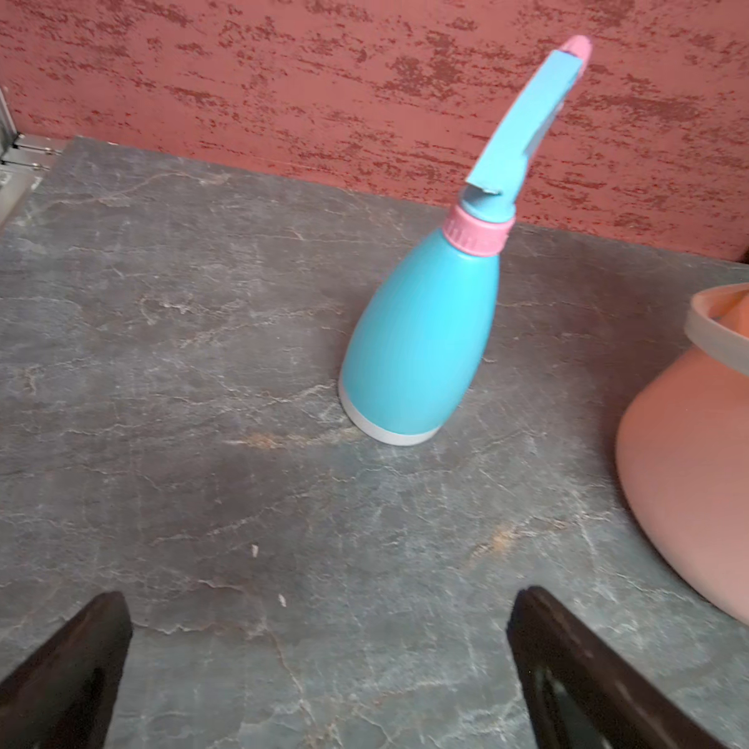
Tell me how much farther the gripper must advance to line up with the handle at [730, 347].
11.5 cm or so.
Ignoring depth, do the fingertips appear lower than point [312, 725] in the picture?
No.
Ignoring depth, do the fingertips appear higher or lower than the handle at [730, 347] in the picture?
The fingertips are lower in the picture.
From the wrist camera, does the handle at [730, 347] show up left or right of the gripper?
Right for the handle at [730, 347].
